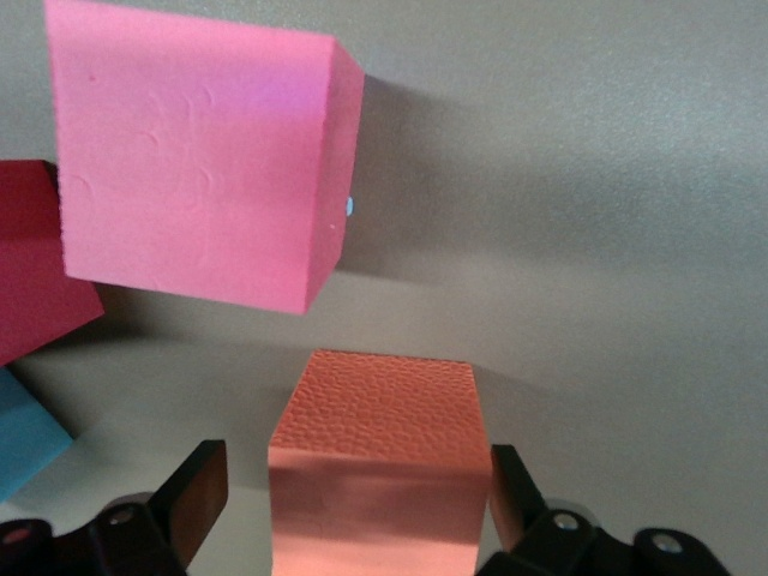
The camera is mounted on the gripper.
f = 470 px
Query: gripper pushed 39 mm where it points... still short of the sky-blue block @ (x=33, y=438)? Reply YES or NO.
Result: NO.
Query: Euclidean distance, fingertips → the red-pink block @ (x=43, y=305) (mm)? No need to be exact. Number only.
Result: 120
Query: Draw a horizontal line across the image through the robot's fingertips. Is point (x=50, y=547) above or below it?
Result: Below.
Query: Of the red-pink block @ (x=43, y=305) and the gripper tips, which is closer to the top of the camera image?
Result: The red-pink block @ (x=43, y=305).
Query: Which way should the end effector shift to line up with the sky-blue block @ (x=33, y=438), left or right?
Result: left
